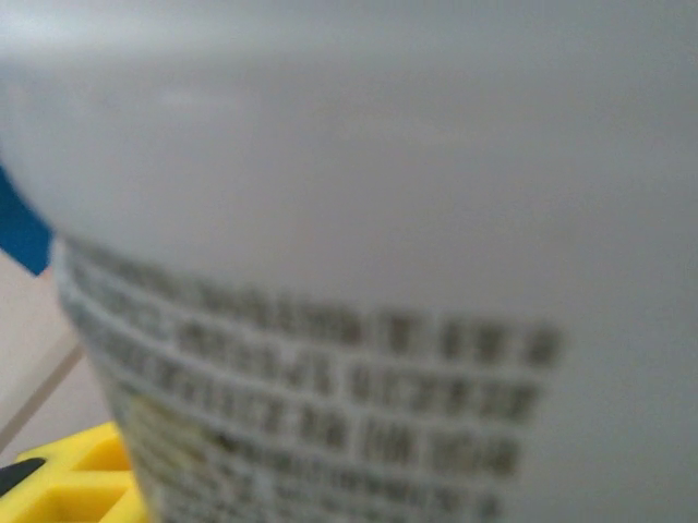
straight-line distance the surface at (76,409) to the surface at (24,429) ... 4 in
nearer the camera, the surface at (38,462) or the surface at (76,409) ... the surface at (38,462)
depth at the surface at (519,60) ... 3 in
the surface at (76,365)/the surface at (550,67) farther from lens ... the surface at (76,365)
